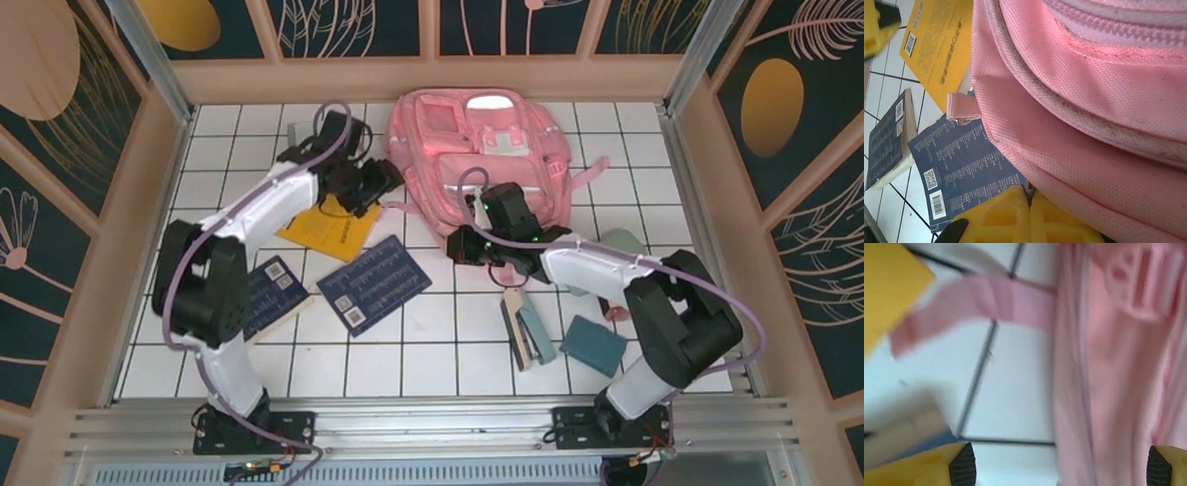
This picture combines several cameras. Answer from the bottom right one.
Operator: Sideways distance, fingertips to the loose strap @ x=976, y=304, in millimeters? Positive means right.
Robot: -48
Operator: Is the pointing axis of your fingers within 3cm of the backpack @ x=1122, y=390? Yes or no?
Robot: no
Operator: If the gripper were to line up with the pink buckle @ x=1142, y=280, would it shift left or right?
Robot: right
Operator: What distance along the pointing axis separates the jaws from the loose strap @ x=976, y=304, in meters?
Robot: 0.106
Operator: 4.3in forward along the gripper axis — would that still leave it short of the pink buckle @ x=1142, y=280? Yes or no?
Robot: no
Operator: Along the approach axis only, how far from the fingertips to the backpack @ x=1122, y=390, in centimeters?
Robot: 7.3
